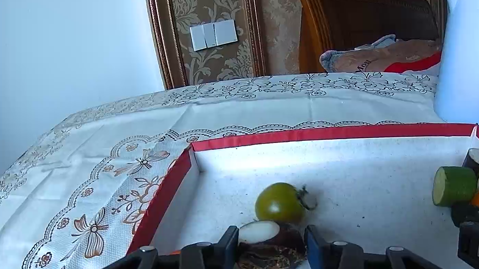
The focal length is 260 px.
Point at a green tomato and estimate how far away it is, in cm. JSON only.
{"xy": [279, 203], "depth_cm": 16.9}
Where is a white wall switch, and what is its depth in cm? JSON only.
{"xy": [225, 31], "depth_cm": 84.6}
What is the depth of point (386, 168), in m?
0.230
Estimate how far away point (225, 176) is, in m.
0.252
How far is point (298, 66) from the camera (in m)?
1.180
